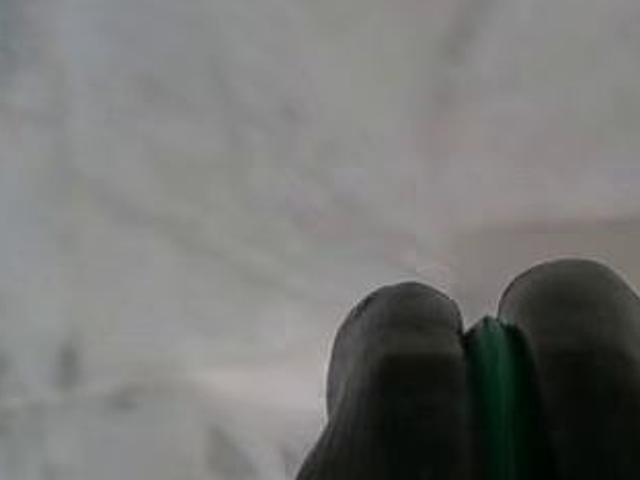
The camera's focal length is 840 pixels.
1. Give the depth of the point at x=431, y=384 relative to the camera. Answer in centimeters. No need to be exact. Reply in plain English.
The distance from the camera to the point at x=431, y=384 is 7 cm.
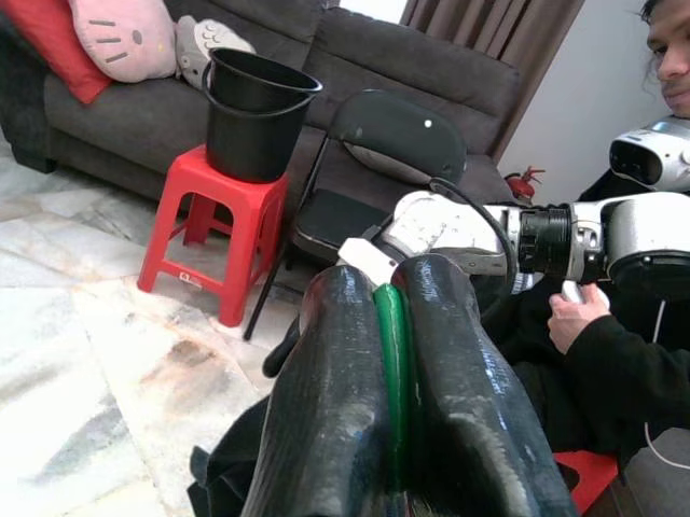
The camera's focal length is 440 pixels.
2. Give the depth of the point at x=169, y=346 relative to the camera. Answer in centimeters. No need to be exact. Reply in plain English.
The distance from the camera to the point at x=169, y=346 is 116 cm.
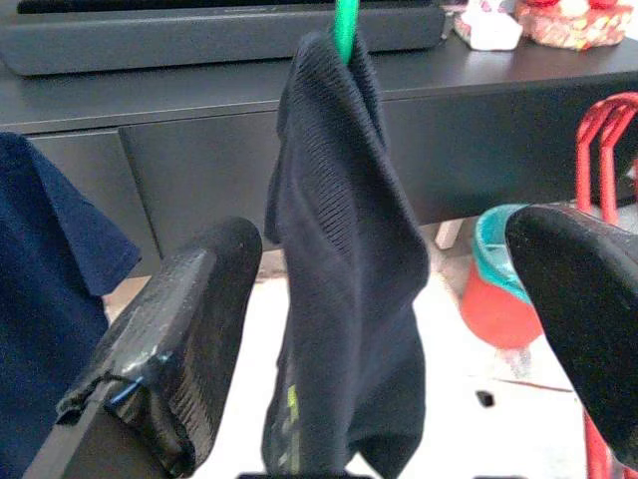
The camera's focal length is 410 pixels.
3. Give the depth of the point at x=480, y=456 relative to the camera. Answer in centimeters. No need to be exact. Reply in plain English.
The distance from the camera to the point at x=480, y=456 is 76 cm.
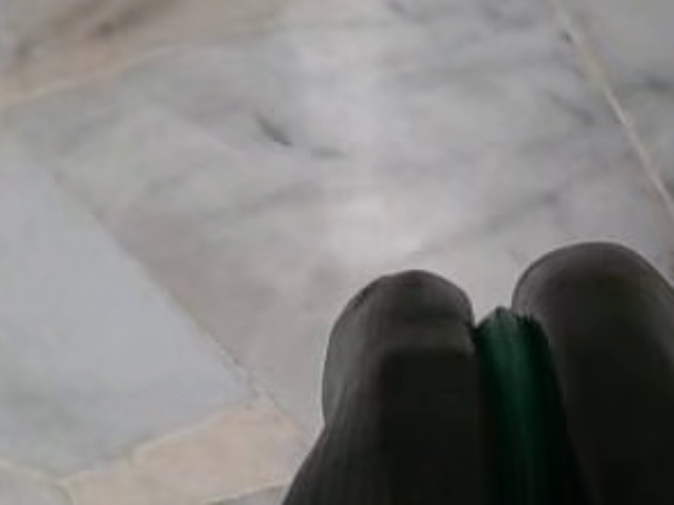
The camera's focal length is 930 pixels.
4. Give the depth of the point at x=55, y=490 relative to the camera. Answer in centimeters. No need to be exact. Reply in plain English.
The distance from the camera to the point at x=55, y=490 is 70 cm.
